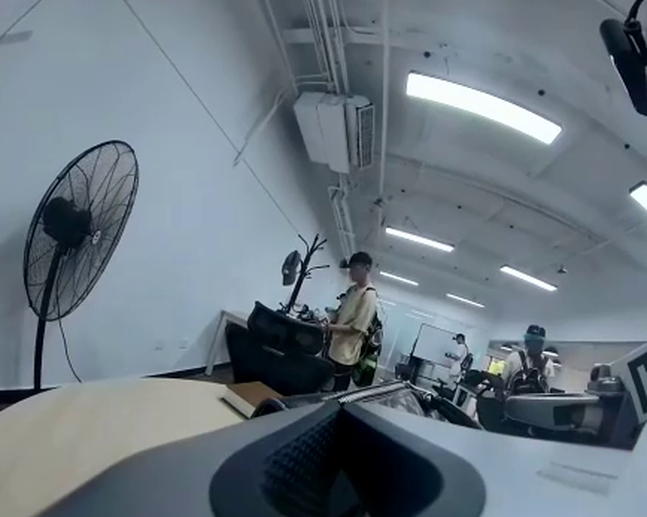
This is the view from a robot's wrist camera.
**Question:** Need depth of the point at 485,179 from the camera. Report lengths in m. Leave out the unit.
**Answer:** 2.58

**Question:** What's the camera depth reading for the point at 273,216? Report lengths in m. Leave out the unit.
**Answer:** 2.73

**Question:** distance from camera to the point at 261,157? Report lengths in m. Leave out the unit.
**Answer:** 2.21

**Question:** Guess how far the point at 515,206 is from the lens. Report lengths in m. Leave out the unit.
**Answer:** 2.75

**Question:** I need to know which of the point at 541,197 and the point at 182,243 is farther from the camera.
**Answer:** point at 541,197

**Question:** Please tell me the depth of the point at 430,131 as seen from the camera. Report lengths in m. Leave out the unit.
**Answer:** 2.37

